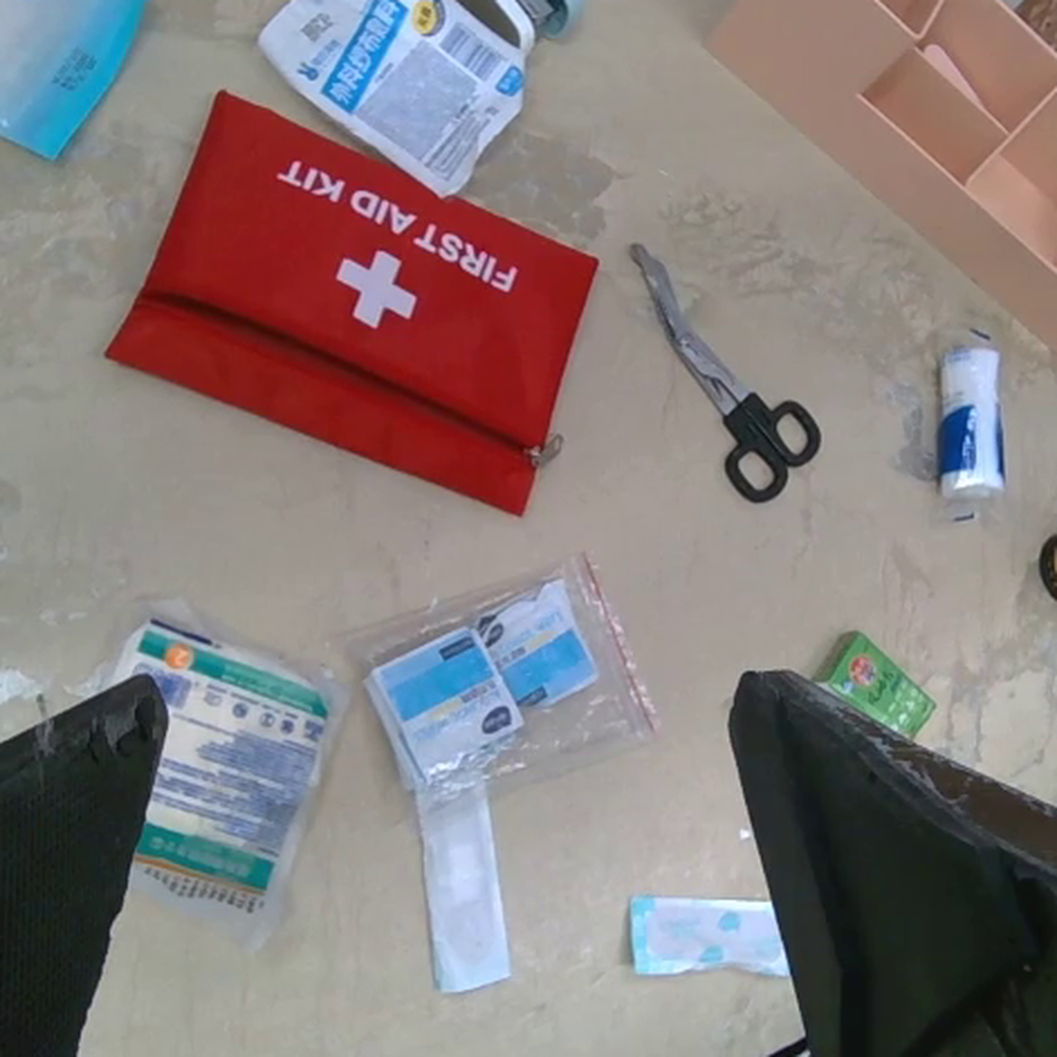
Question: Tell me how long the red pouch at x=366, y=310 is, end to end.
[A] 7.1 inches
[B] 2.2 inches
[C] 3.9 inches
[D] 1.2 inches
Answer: [A] 7.1 inches

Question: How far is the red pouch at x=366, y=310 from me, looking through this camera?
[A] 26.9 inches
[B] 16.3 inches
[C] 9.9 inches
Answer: [B] 16.3 inches

